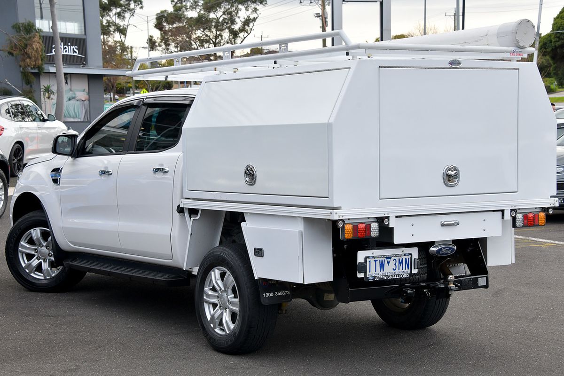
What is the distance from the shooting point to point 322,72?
16.2 ft

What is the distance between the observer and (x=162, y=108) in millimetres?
6523

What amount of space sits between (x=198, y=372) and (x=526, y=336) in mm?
2758

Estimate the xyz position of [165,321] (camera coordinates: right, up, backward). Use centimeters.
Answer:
(-105, -120, -654)

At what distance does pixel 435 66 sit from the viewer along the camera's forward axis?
16.7 ft

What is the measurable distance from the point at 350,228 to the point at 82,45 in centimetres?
3597

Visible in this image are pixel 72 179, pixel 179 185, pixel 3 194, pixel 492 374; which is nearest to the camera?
pixel 492 374

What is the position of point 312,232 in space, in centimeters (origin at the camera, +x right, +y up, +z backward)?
(21, -30, -497)

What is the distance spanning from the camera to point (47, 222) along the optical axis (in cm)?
754

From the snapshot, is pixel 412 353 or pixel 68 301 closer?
pixel 412 353

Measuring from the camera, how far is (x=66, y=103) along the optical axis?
37938 mm

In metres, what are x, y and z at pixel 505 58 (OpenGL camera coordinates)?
(1.70, 0.99, -5.54)

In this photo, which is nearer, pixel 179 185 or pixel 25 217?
pixel 179 185

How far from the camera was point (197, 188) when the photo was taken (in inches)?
227

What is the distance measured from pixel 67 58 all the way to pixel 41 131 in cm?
2042

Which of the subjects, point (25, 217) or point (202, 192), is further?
point (25, 217)

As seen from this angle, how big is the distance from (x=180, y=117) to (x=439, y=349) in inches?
114

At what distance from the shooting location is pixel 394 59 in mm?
4926

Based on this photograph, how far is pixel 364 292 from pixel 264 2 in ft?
185

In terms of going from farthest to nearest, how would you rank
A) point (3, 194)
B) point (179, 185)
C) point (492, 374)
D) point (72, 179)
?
point (3, 194), point (72, 179), point (179, 185), point (492, 374)

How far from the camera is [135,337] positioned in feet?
19.7

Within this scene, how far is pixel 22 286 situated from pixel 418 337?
14.3 ft

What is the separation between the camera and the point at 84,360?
5.38m
